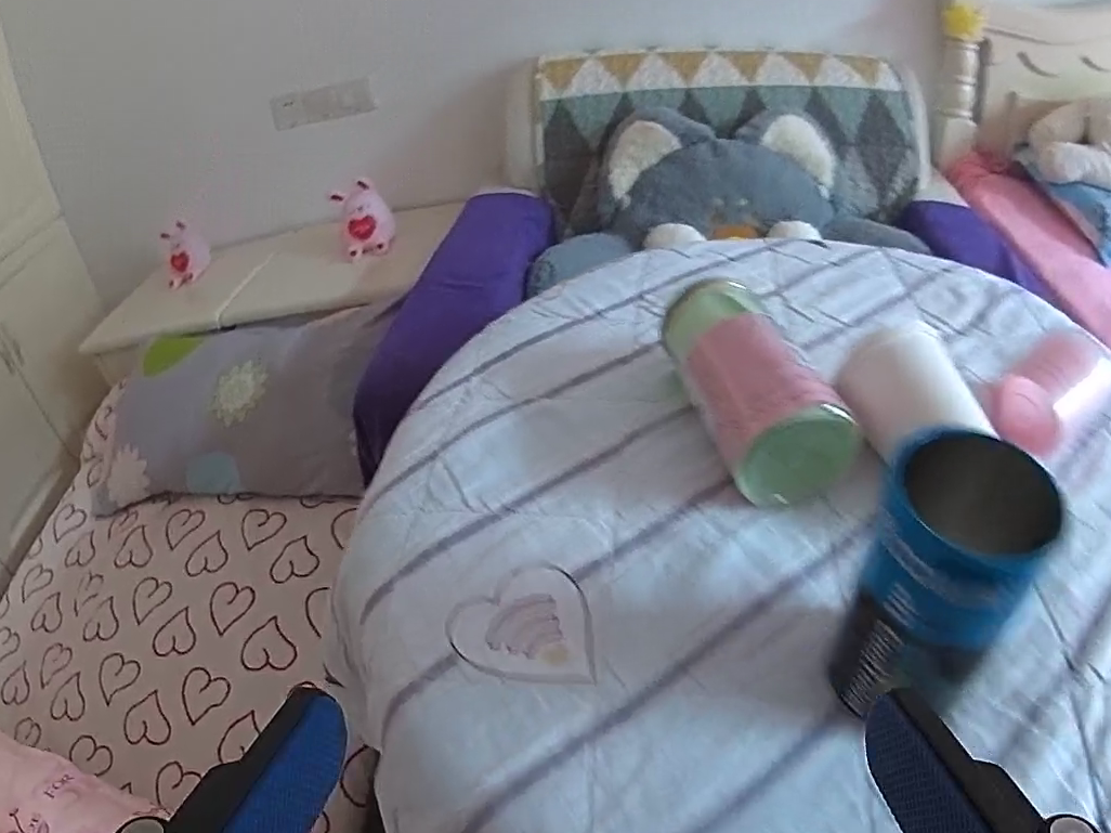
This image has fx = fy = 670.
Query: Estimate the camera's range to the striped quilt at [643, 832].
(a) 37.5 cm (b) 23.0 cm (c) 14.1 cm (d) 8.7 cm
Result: b
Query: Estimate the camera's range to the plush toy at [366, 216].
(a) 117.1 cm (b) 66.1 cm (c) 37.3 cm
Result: a
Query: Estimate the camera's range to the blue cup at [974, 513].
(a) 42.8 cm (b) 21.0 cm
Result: b
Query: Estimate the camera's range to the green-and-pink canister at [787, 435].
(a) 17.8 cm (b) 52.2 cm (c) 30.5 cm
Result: c
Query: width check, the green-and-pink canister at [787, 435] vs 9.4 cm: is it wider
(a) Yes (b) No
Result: b
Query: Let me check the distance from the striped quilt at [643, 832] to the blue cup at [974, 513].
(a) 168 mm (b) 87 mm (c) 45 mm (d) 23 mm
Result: a
